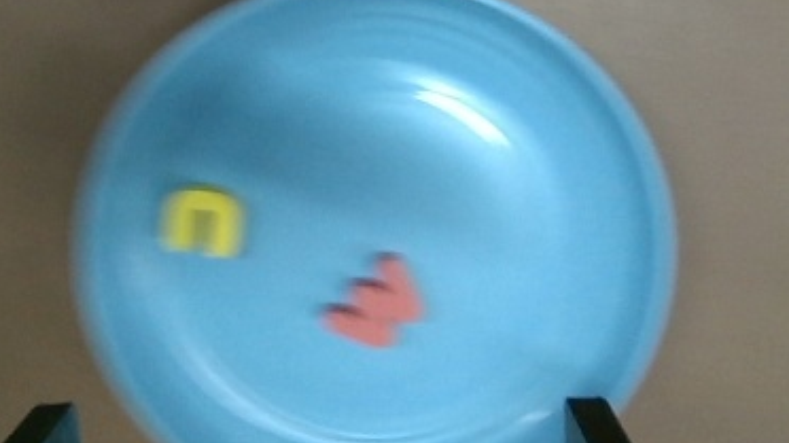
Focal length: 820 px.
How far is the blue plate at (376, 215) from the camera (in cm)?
27.2
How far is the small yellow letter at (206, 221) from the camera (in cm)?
28.7
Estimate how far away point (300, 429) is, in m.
0.301
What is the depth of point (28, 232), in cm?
29.6
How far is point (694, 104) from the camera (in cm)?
28.8
